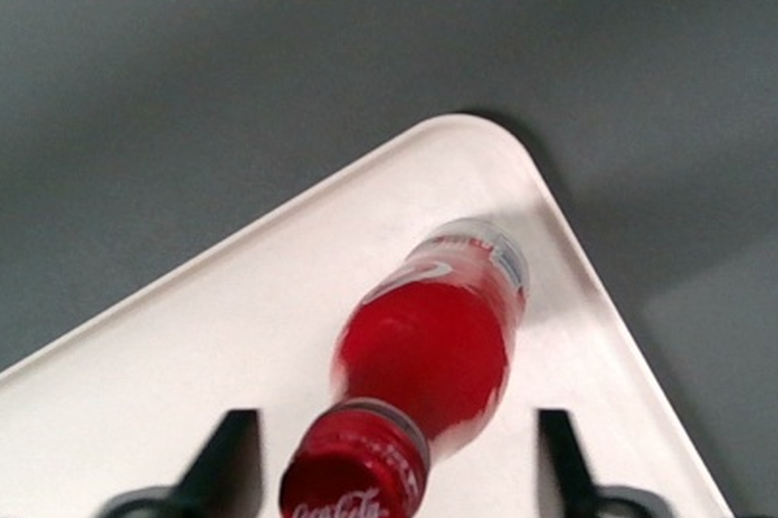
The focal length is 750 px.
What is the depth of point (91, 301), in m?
0.347
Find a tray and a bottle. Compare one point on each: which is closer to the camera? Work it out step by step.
Tray: at (99, 418), depth ≈ 35.4 cm
Bottle: at (422, 347), depth ≈ 18.7 cm
Comparison: 18.7 < 35.4
Answer: bottle
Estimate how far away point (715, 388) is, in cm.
30.9
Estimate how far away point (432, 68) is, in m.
0.311
